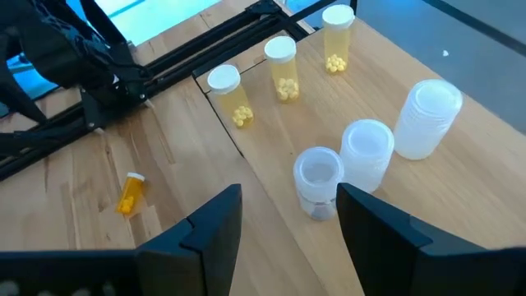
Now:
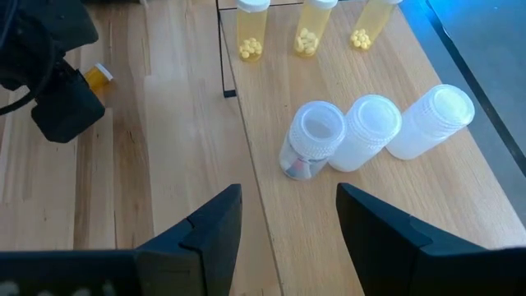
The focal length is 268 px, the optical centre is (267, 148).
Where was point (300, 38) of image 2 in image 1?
[281, 88]
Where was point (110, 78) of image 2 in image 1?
[143, 179]
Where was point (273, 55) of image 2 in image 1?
[264, 112]
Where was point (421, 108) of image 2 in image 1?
[409, 112]
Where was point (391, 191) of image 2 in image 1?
[421, 193]
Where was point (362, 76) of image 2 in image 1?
[350, 96]
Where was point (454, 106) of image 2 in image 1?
[439, 98]
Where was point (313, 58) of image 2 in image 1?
[299, 99]
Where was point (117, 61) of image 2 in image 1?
[145, 162]
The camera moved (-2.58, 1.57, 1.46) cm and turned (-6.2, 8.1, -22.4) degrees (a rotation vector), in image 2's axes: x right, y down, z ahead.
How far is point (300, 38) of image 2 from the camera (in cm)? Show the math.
In image 1: (281, 88)
Lens distortion: small
Corrected for the turn = (281, 88) rotated by (6.2, -8.1, 22.4) degrees = (272, 60)
Parallax in x = 272 − 300 = -28 px
Pixels from centre = 272 − 267 = 5 px
Depth = (focal length × move right − pixels from centre × move ahead) / parallax = (268 × (-2.58) − 5 × 1.46) / (-28) = (-691.44 − 7.3) / (-28) = -698.74 / (-28) = 25.0 cm
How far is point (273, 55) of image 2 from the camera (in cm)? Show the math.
In image 1: (264, 112)
Lens distortion: small
Corrected for the turn = (264, 112) rotated by (6.2, -8.1, 22.4) degrees = (246, 76)
Parallax in x = 246 − 273 = -27 px
Pixels from centre = 246 − 267 = -21 px
Depth = (focal length × move right − pixels from centre × move ahead) / parallax = (268 × (-2.58) − (-21) × 1.46) / (-27) = (-691.44 − (-30.66)) / (-27) = -660.78 / (-27) = 24.5 cm
